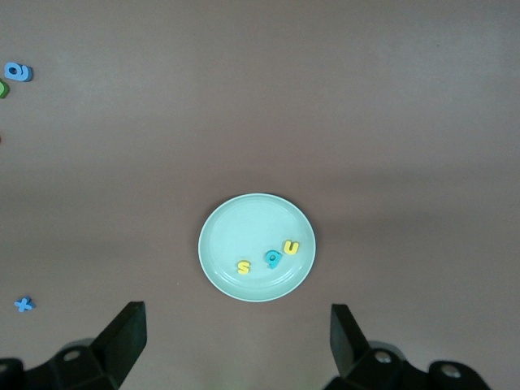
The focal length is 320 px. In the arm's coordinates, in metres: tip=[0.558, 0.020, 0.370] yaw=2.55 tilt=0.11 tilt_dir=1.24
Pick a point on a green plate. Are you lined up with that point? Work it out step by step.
Green plate: pixel (236, 228)
Where the gripper would land: (246, 183)
Gap right in the picture ≈ -0.019 m
Gap up in the picture ≈ -0.079 m
Picture right, in the arm's axes = (cos(yaw), sin(yaw)) = (cos(2.55), sin(2.55)) = (-0.830, 0.558)
Picture up, in the arm's axes = (-sin(yaw), cos(yaw)) = (-0.558, -0.830)
Move = gap right × picture right + gap up × picture up = -0.019 × (-0.830, 0.558) + (-0.079) × (-0.558, -0.830) = (0.060, 0.055) m
Goal = tip + move = (0.558, 0.020) + (0.060, 0.055) = (0.618, 0.075) m
Length of the move = √(0.060² + 0.055²) = 0.081 m
Lined up (within 0.02 m)? 0.081 ≥ 0.02, so no
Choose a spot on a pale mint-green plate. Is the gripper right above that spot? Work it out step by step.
Pale mint-green plate: pixel (236, 284)
Where the gripper would land: (246, 183)
Gap right in the picture ≈ -0.022 m
Gap up in the picture ≈ -0.183 m
Picture right, in the arm's axes = (cos(yaw), sin(yaw)) = (cos(2.55), sin(2.55)) = (-0.830, 0.558)
Picture up, in the arm's axes = (-sin(yaw), cos(yaw)) = (-0.558, -0.830)
Move = gap right × picture right + gap up × picture up = -0.022 × (-0.830, 0.558) + (-0.183) × (-0.558, -0.830) = (0.120, 0.140) m
Goal = tip + move = (0.558, 0.020) + (0.120, 0.140) = (0.678, 0.160) m
Length of the move = √(0.120² + 0.140²) = 0.184 m
Lined up (within 0.02 m)? 0.184 ≥ 0.02, so no
